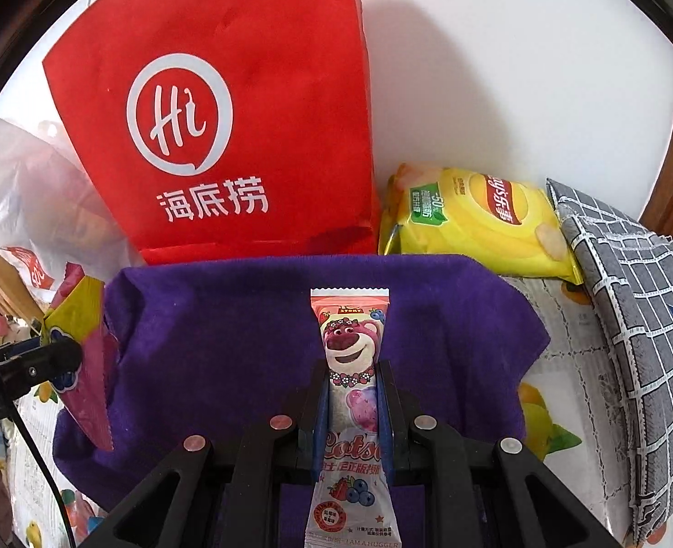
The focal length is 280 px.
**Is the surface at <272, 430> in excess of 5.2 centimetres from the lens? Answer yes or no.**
yes

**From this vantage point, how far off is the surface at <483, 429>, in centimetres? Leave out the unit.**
11.8

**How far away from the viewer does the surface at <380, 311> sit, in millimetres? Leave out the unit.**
129

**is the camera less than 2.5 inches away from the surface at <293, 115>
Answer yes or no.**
no

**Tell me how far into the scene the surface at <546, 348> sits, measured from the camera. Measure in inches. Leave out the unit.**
6.3

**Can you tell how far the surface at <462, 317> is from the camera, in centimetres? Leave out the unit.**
16.9

